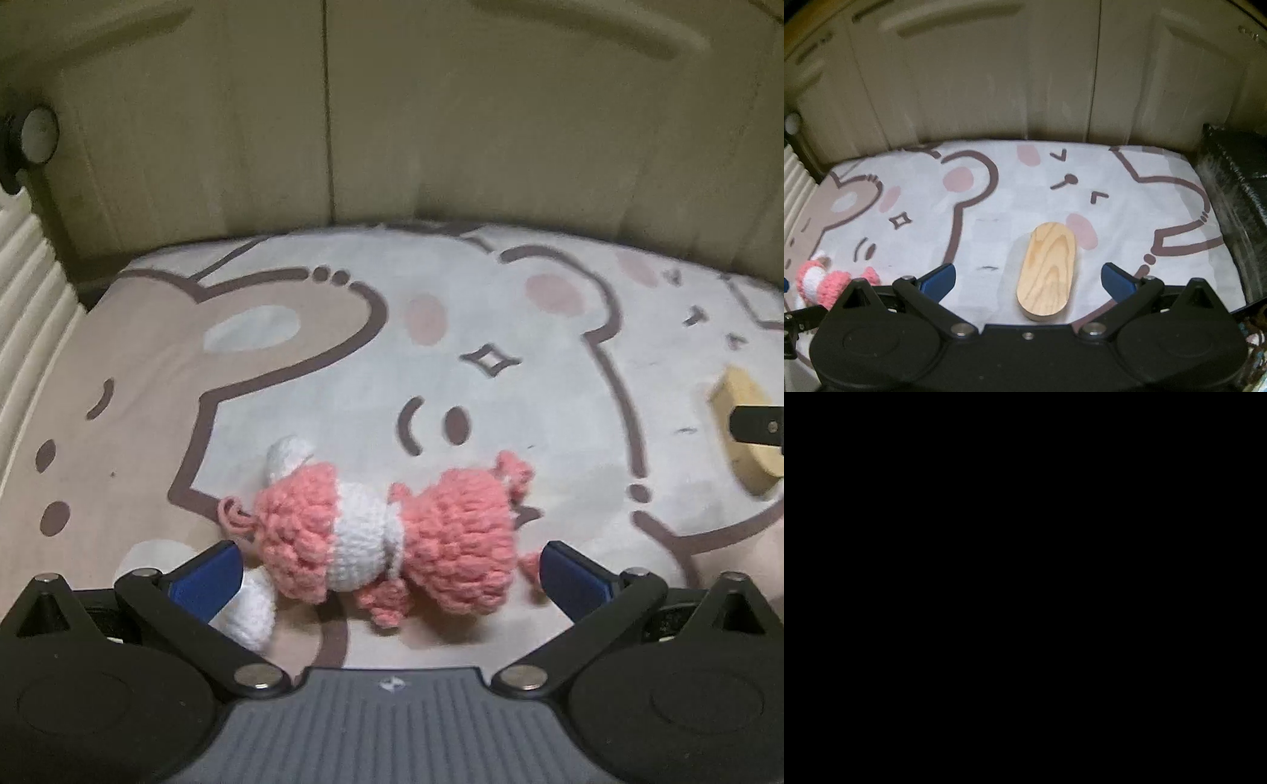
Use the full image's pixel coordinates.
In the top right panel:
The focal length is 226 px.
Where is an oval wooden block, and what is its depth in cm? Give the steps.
Location: (1046, 271)
Edges: (1022, 264), (1074, 277)
Apparent size = √((1074 - 1022)² + (277 - 264)²) = 54 px
Real size ≈ 4.5 cm
Distance = focal length × real size / apparent size = 226 × 4.5 / 54 = 18.8 cm
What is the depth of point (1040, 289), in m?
0.17
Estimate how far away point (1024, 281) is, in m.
0.18
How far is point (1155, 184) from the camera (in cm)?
27.5
